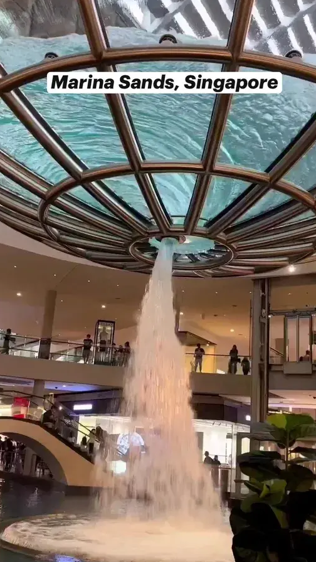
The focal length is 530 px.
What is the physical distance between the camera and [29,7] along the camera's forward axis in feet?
17.1

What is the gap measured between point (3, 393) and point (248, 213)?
13.8 m

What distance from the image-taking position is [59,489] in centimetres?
1875

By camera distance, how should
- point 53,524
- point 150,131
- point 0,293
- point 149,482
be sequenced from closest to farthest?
point 150,131, point 53,524, point 149,482, point 0,293

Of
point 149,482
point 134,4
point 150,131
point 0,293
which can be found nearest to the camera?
point 134,4

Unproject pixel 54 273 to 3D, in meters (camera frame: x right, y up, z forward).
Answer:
(-4.48, 0.33, 23.10)

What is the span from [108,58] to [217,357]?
1963 centimetres

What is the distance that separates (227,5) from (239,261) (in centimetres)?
732

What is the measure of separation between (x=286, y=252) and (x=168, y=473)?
609cm

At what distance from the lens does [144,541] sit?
871 centimetres

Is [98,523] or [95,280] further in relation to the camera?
[95,280]

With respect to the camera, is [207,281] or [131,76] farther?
[207,281]

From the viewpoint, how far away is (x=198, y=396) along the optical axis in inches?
1008

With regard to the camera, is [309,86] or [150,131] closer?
[309,86]

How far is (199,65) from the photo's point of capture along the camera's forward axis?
5.76m

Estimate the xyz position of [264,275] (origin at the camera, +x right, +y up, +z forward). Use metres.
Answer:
(3.14, 0.17, 15.72)

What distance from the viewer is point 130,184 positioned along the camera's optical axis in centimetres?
877

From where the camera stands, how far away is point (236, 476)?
16070 mm

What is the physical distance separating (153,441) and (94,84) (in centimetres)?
970

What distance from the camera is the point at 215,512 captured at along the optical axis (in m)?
11.8

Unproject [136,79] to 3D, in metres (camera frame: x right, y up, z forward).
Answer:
(-0.23, 2.13, 5.71)

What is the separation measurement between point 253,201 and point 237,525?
6273 mm

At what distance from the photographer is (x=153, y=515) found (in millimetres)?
11777
